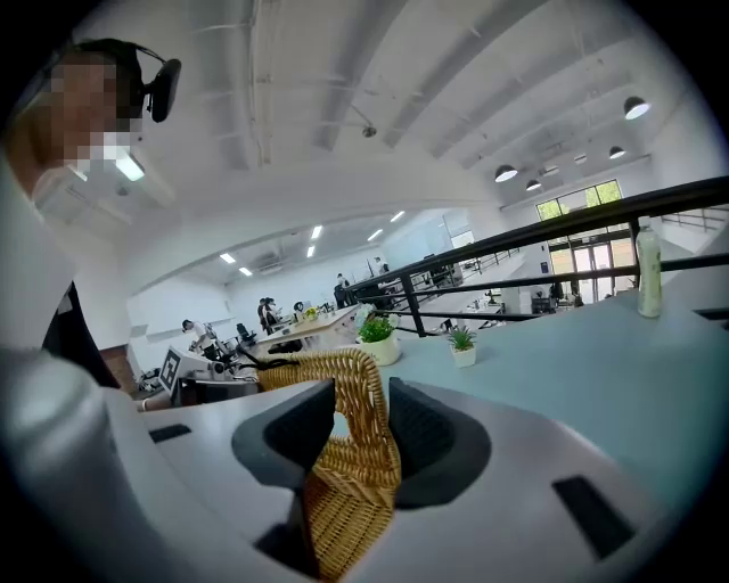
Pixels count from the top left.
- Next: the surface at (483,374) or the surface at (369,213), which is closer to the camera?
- The surface at (483,374).
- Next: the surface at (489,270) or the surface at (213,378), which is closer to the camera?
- The surface at (213,378).
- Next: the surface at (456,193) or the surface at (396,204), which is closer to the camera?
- The surface at (396,204).
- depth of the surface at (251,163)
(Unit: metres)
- Around 2.02 m.
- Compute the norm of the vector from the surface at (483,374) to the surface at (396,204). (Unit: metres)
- Around 3.45 m.
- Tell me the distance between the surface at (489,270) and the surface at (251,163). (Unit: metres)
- Around 6.15 m.
